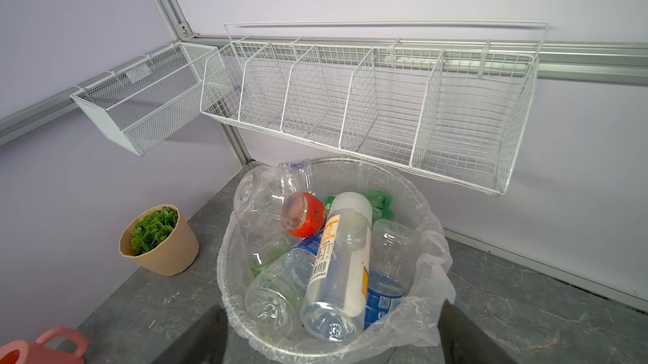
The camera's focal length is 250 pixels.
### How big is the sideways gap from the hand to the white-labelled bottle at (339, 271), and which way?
0.9 cm to the right to line up with the white-labelled bottle at (339, 271).

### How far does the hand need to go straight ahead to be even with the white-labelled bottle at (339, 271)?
Roughly 11.5 cm.

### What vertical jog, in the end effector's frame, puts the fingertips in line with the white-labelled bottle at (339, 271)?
The up/down move of the end effector in its own frame that lines it up with the white-labelled bottle at (339, 271) is 9.7 cm down.

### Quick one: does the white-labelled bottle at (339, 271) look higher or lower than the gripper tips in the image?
The white-labelled bottle at (339, 271) is higher in the image.

